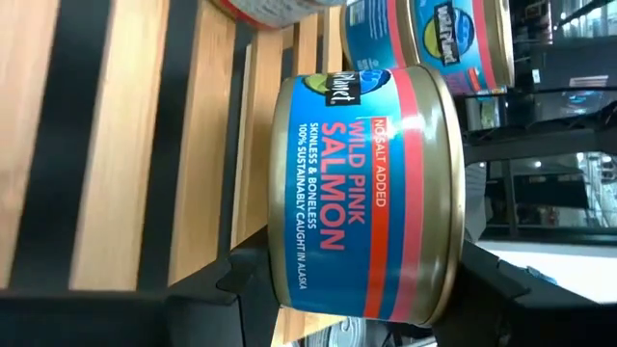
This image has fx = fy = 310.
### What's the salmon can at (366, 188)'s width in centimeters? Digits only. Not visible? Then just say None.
4.5

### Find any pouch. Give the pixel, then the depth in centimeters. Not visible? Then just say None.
None

